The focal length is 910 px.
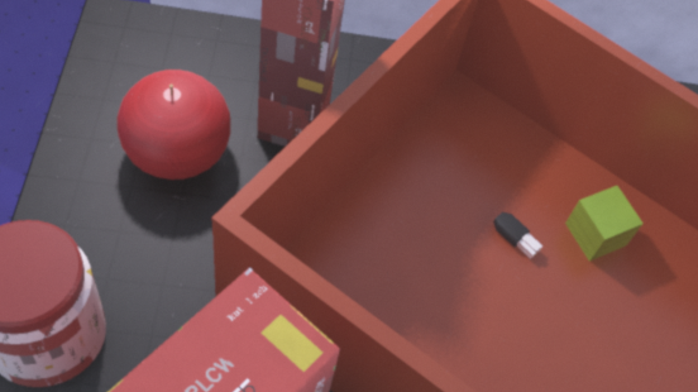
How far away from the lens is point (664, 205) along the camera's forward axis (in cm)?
72.7

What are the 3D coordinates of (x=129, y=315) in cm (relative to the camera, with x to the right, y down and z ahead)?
(-14.9, 8.1, 64.3)

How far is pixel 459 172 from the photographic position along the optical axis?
726 millimetres

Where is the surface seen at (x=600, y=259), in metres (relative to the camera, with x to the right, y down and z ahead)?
(0.195, 0.050, 0.698)

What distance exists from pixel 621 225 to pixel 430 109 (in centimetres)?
18.6

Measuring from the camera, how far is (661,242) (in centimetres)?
71.2

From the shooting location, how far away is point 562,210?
717 mm

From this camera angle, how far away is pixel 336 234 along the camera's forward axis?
2.252 feet

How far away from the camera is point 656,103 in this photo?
65.6cm

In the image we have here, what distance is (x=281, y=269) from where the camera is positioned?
0.538 m

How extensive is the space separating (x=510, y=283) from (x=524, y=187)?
0.088m

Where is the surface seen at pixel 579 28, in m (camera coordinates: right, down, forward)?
(0.171, -0.125, 0.662)

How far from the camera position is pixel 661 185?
0.712 meters

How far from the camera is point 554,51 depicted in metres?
0.688
